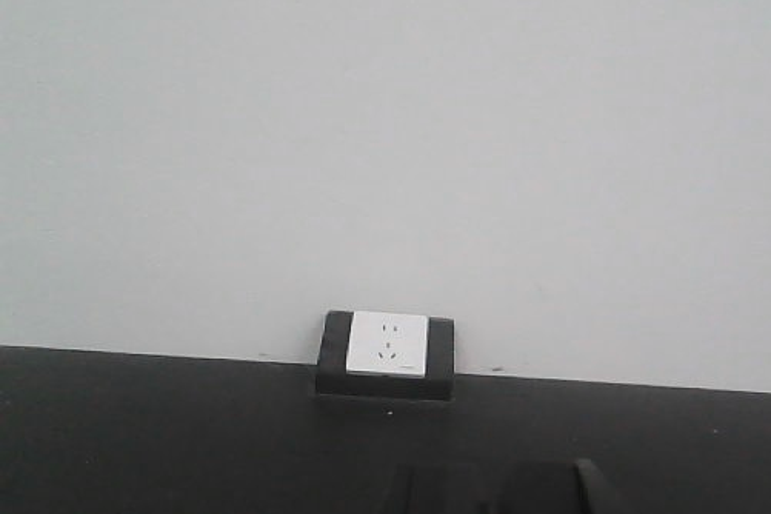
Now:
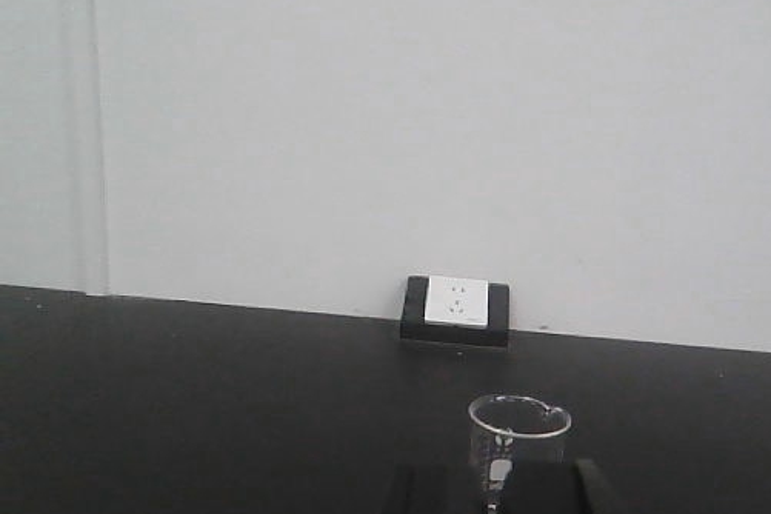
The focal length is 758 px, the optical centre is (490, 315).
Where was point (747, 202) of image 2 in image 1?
[735, 216]
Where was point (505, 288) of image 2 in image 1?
[449, 324]
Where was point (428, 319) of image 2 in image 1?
[351, 368]
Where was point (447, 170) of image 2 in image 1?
[371, 181]
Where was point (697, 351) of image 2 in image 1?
[679, 394]
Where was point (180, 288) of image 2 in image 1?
[37, 332]
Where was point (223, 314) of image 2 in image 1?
[90, 367]
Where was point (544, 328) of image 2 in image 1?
[497, 370]
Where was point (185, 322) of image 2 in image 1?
[35, 381]
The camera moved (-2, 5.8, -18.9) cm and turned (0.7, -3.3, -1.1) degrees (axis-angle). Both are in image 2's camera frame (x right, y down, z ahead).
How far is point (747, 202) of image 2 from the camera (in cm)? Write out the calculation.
Match in image 1: (735, 216)
Lens distortion: small
With the camera's turn undone = (735, 216) rotated by (-0.7, 3.3, 1.1) degrees = (786, 229)
Shift in x = 786 - 747 = 39 px
Pixels from centre = 786 - 490 = 296 px
Depth = (focal length · move right - pixels from centre · move ahead) / shift = (758 · (-2) - 296 · (-18.9)) / 39 = (-1516 - (-5594.4)) / 39 = 4078.4 / 39 = 104.6 cm
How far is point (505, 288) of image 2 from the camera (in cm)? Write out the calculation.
Match in image 1: (449, 324)
Lens distortion: small
With the camera's turn undone = (449, 324) rotated by (-0.7, 3.3, 1.1) degrees = (492, 333)
Shift in y = 333 - 288 = 45 px
Pixels from centre = 333 - 315 = 18 px
Depth = (focal length · move down - pixels from centre · move ahead) / shift = (758 · 5.8 - 18 · (-18.9)) / 45 = (4396.4 - (-340.2)) / 45 = 4736.6 / 45 = 105.3 cm
